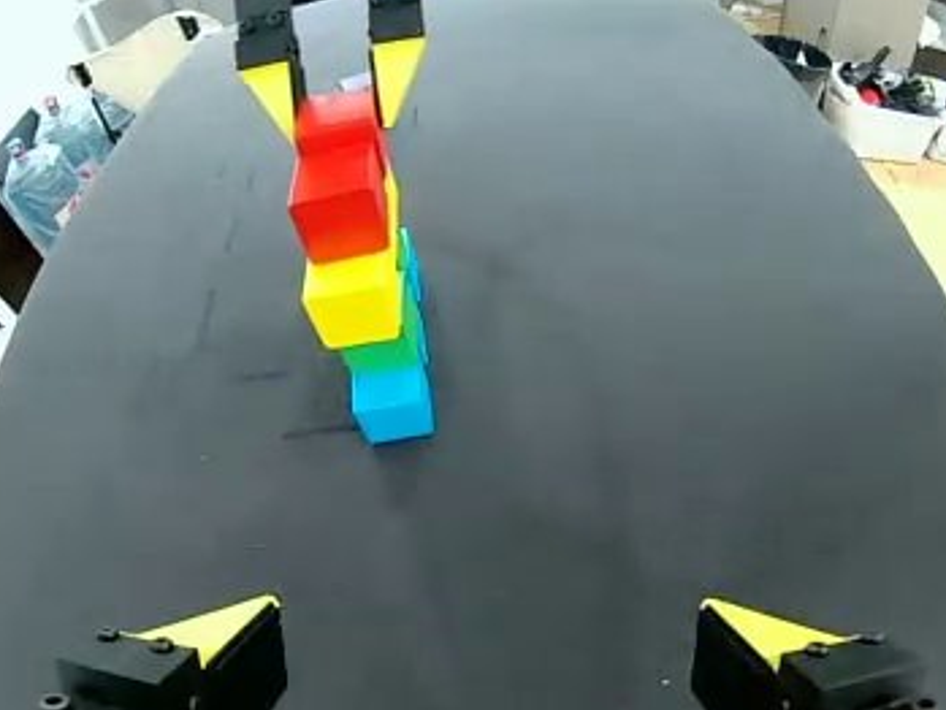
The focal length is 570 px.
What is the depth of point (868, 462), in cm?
22.8
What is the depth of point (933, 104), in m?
1.317
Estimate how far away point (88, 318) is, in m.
0.340
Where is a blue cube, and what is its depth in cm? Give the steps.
Pixel: (391, 399)
Endpoints: (353, 408), (431, 402)
Size in pixels = sqrt((431 - 353)^2 + (408 - 402)^2) = 78 px
Actual size: about 3.4 cm
Distance from the camera = focal length * actual size / size in pixels = 570 * 3.4 / 78 = 24.8 cm
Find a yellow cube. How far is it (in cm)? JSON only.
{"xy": [356, 294], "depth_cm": 19.6}
